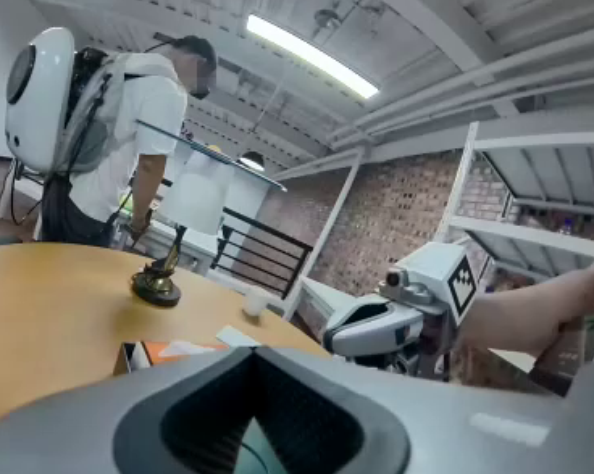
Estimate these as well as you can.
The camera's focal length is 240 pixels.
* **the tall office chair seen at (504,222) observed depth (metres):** not in view
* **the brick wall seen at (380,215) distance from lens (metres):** 2.90
